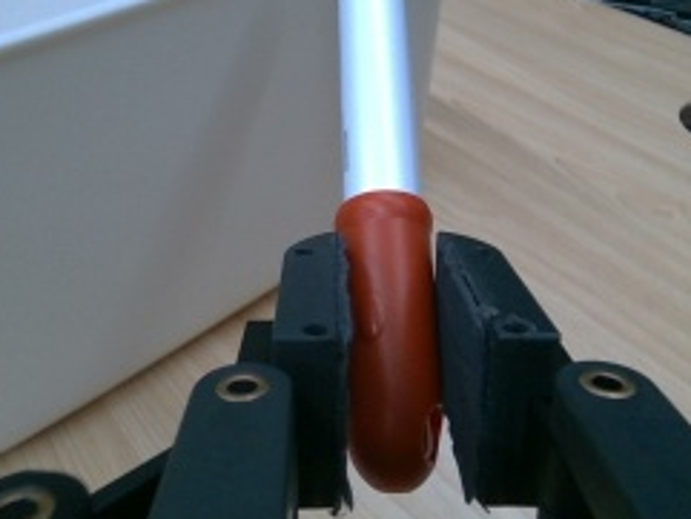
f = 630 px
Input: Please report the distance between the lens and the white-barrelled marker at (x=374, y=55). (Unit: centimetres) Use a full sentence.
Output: From the lens, the white-barrelled marker at (x=374, y=55) is about 11.7 cm away.
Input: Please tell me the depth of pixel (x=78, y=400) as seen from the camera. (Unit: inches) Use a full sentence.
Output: Pixel (x=78, y=400) sits 8.9 in from the camera.
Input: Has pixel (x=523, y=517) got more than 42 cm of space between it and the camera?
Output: No
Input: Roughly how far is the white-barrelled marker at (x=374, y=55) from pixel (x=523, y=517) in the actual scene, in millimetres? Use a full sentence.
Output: Going straight from the white-barrelled marker at (x=374, y=55) to pixel (x=523, y=517) covers 166 mm.
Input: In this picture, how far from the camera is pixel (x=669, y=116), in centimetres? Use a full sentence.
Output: In camera coordinates, pixel (x=669, y=116) has a depth of 36.7 cm.
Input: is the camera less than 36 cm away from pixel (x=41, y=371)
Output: Yes
